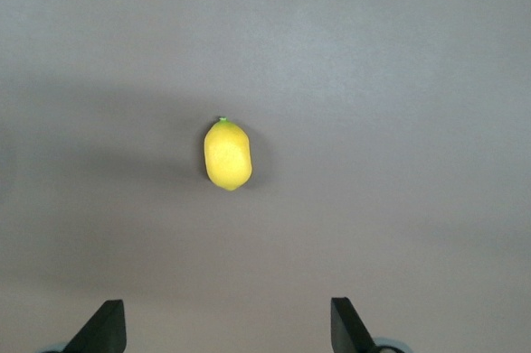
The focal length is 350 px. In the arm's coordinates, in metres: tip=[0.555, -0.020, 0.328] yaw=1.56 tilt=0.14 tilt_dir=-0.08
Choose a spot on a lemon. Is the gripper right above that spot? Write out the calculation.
Lemon: at (226, 143)
Going straight down, the gripper lands at: (242, 168)
Error right in the picture: about -0.018 m
Error up in the picture: about 0.030 m
Picture right, in the arm's axes = (cos(yaw), sin(yaw)) = (cos(1.56), sin(1.56)) = (0.011, 1.000)
Picture up, in the arm's axes = (-sin(yaw), cos(yaw)) = (-1.000, 0.011)
Move = error right * picture right + error up * picture up = -0.018 * (0.011, 1.000) + 0.030 * (-1.000, 0.011) = (-0.030, -0.018) m
New position = tip + move = (0.555, -0.020) + (-0.030, -0.018) = (0.525, -0.038) m
Length of the move = sqrt((-0.030)^2 + (-0.018)^2) = 0.035 m
Lined up (within 0.02 m)? 0.035 >= 0.02, so no
